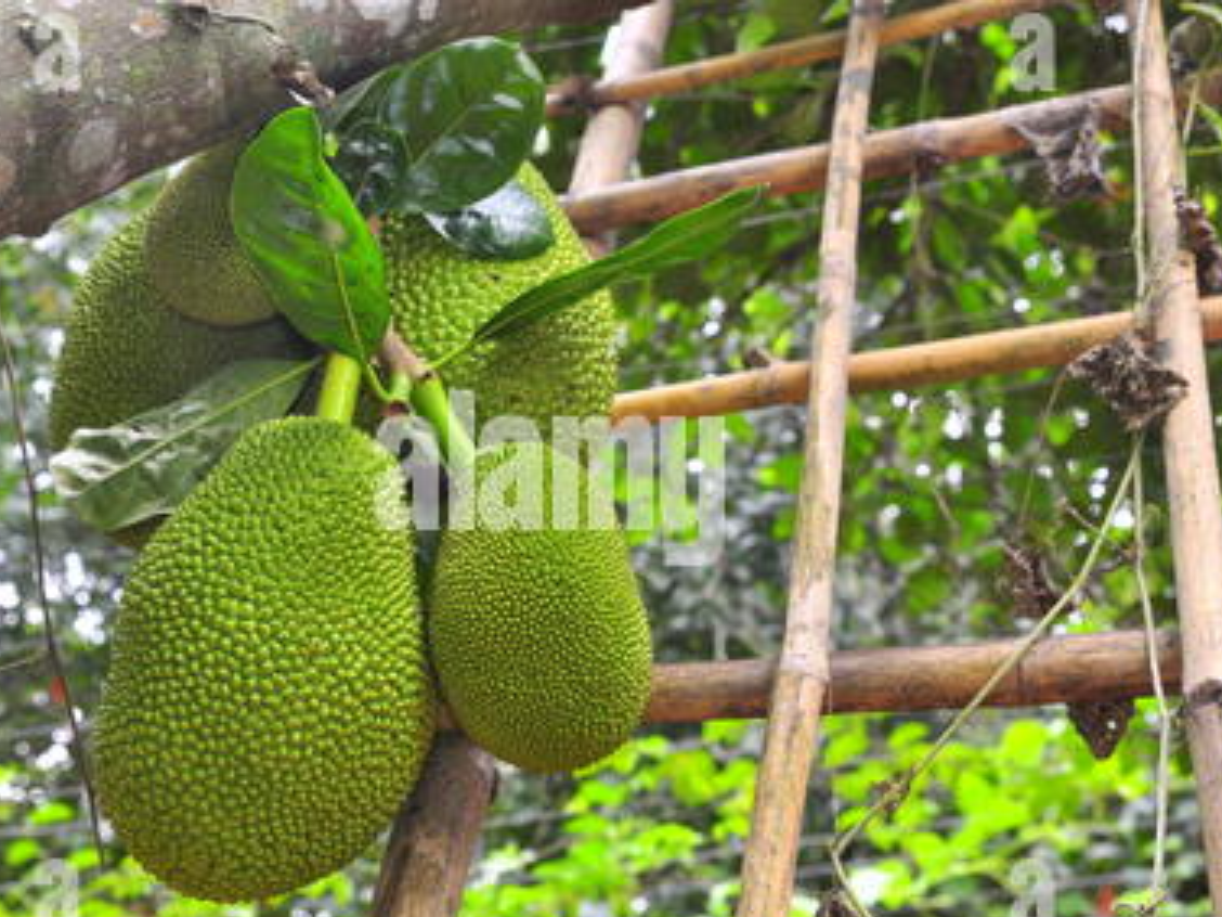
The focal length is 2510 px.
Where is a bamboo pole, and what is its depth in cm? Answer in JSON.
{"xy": [430, 860], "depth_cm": 176.8}
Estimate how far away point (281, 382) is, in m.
1.732
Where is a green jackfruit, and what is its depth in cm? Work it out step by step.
Position in the image: (268, 668)
Edge pixels: (216, 899), (326, 421)
Apparent size = √((326 − 216)² + (899 − 421)²) = 490 px
True size ≈ 30.5 cm
Depth = focal length × true size ÷ apparent size = 2510 × 30.5 ÷ 490 = 156.2 cm
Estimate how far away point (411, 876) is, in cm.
176.6
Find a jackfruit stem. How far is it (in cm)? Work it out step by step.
Position in the image: (443, 424)
Edge pixels: (424, 378), (466, 466)
Apparent size = √((466 − 424)² + (466 − 378)²) = 98 px
True size ≈ 6.6 cm
Depth = focal length × true size ÷ apparent size = 2510 × 6.6 ÷ 98 = 169.0 cm
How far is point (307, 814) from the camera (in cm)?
155.1
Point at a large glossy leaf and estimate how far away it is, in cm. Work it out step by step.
Position in the image: (628, 261)
Edge pixels: (476, 333), (762, 196)
Apparent size = √((762 − 476)² + (333 − 196)²) = 317 px
True size ≈ 20.7 cm
Depth = focal length × true size ÷ apparent size = 2510 × 20.7 ÷ 317 = 163.9 cm
